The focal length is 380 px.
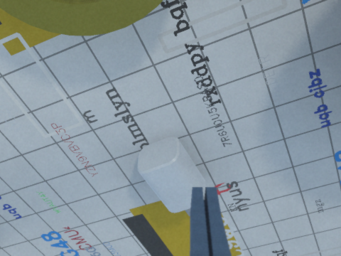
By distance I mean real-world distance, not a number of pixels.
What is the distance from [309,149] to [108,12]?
0.167 m

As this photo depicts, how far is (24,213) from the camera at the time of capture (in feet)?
1.016

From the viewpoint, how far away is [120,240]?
33.4cm

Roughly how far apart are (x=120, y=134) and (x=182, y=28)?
86 mm

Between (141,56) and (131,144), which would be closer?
(141,56)

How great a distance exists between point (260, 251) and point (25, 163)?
215 mm

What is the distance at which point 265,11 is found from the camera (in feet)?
0.671

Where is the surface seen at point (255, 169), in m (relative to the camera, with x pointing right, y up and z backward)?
(0.062, -0.030, -0.279)

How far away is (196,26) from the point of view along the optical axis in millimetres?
210

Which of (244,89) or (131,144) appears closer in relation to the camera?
(244,89)

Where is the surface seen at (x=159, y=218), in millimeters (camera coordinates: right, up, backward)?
(-9, -74, -315)

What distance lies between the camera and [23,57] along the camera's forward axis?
0.726ft

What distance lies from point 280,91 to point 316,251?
0.182 metres

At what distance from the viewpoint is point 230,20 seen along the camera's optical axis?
20.7 centimetres

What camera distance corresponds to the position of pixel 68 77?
230 millimetres

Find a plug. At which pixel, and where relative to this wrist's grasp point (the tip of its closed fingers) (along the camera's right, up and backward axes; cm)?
(170, 173), offset (-0.8, -1.1, -14.4)

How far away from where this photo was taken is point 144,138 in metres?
0.260
